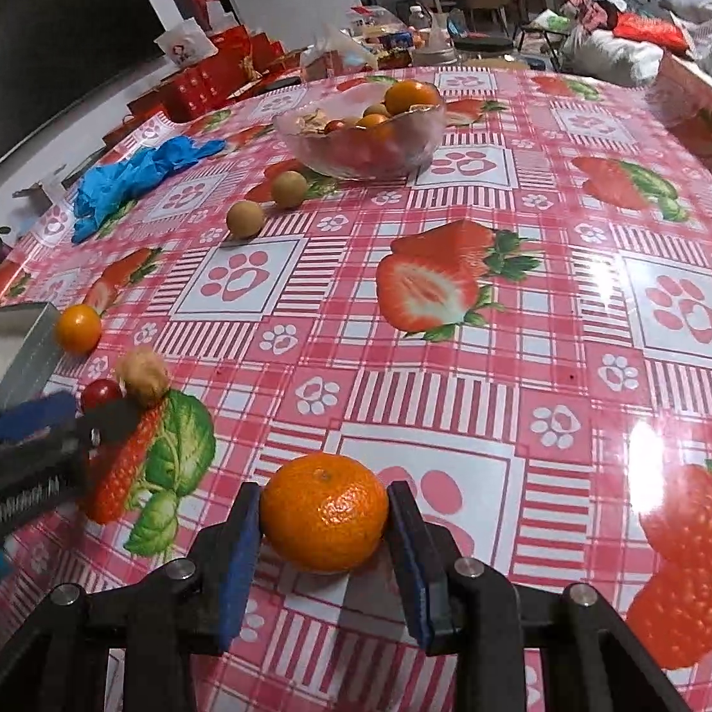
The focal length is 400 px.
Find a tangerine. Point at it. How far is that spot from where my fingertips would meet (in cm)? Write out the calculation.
Where the fingertips would meet: pixel (324, 503), depth: about 12.9 cm
Tangerine: pixel (323, 505), depth: about 10.3 cm
Ahead = object depth - fingertip depth = 10.3 - 12.9 = -2.6 cm
Right of the fingertips: about -0.1 cm
Down from the fingertips: about -0.7 cm
Straight-line distance = sqrt(ahead^2 + right^2 + down^2) = sqrt((-2.6)^2 + (-0.1)^2 + (-0.7)^2) = 2.7 cm
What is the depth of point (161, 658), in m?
0.049
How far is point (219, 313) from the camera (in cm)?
21.3
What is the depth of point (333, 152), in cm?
22.2
